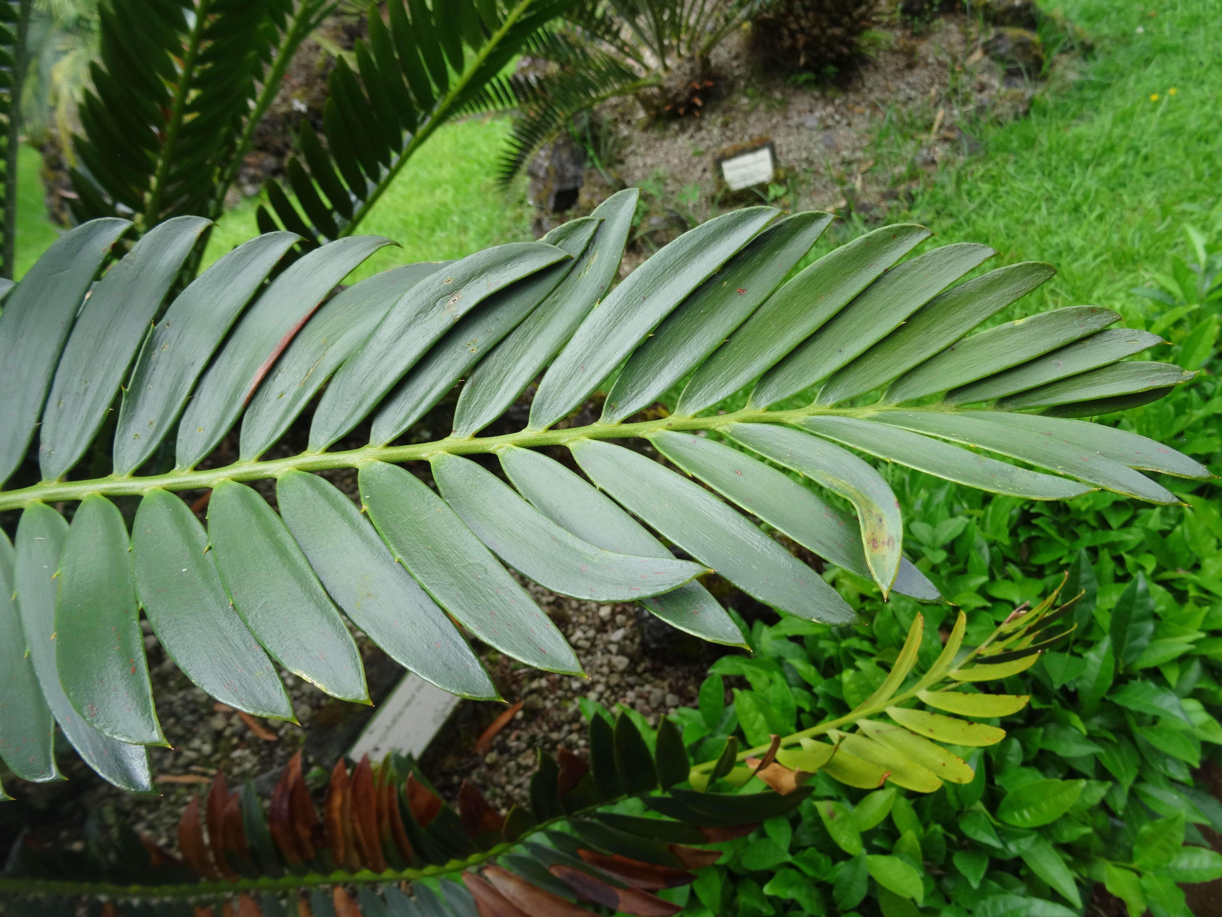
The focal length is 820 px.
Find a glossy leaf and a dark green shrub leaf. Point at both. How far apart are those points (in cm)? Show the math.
Glossy leaf: pixel (1028, 450), depth ≈ 38.6 cm
Dark green shrub leaf: pixel (1132, 623), depth ≈ 67.3 cm
Gap in the image plane ≈ 26.8 cm
Depth gap = 67.3 - 38.6 = 28.7 cm
Total distance = sqrt(gap in the image plane^2 + depth gap^2) = sqrt(26.8^2 + 28.7^2) = 39.3 cm
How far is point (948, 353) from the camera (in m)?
0.41
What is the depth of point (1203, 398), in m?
0.84
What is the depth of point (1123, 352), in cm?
38.9
